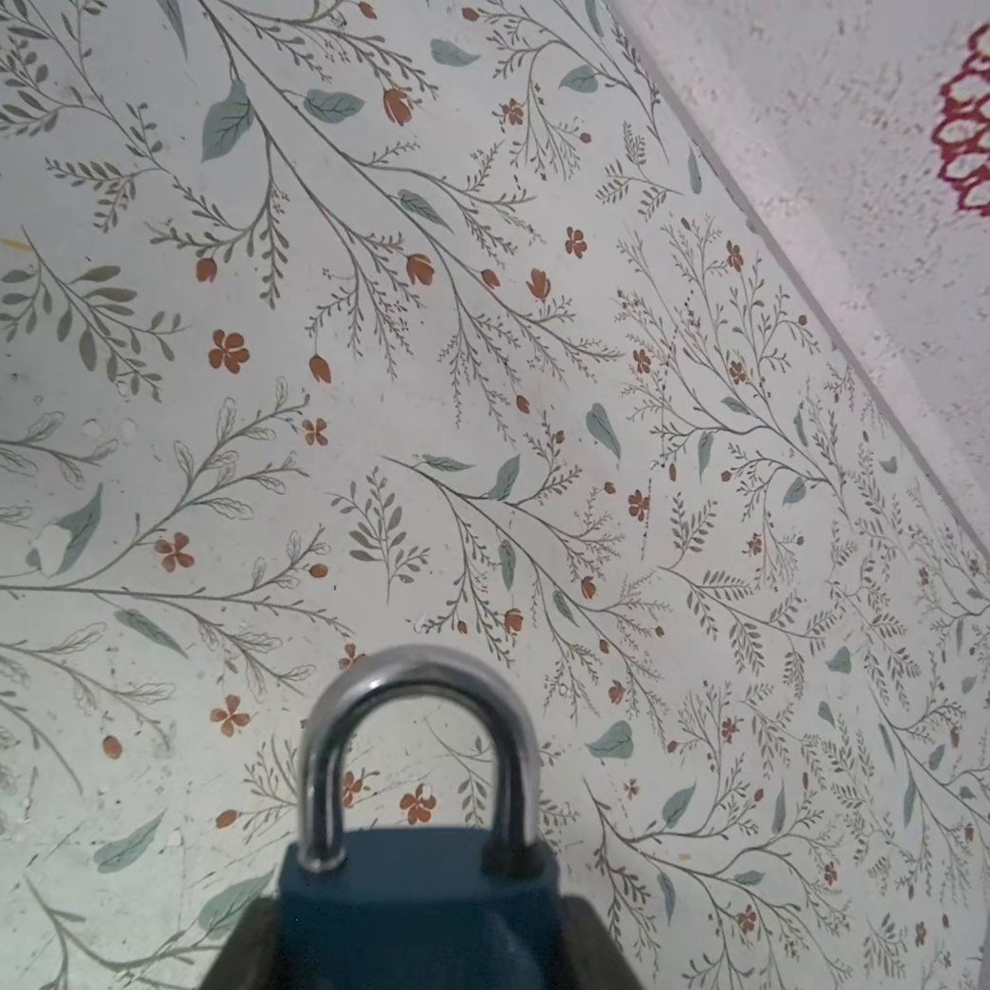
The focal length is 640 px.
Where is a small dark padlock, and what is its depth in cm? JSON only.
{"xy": [418, 932], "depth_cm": 8.0}
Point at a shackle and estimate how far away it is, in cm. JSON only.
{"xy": [418, 670], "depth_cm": 8.2}
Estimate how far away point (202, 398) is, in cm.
25.4
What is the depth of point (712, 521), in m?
0.400
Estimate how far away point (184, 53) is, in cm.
26.1
